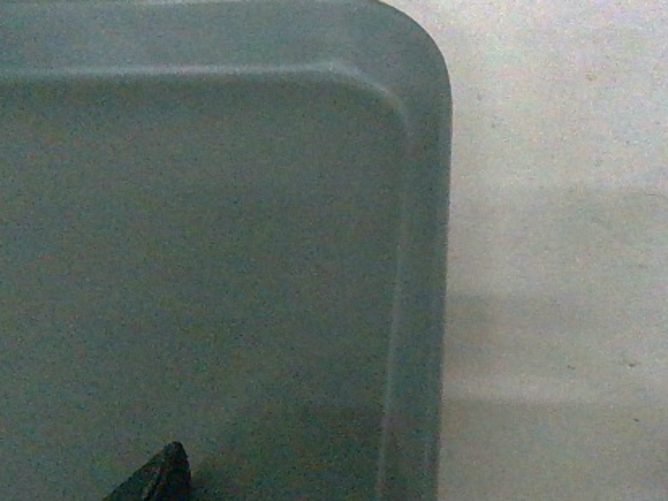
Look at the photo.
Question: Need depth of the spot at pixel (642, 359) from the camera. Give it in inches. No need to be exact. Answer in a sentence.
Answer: From the viewpoint of this photo, the spot at pixel (642, 359) is 4 inches away.

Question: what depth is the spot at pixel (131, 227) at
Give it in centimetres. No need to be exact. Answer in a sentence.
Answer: The range from the camera to the spot at pixel (131, 227) is 14 centimetres.

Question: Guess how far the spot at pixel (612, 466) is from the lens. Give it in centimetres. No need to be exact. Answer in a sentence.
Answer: The distance from the camera to the spot at pixel (612, 466) is 10 centimetres.

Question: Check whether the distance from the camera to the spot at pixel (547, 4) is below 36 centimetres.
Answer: Yep

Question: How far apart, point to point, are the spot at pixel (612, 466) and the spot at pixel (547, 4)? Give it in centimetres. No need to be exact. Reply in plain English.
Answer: Straight-line distance, the spot at pixel (612, 466) to the spot at pixel (547, 4): 11 centimetres.

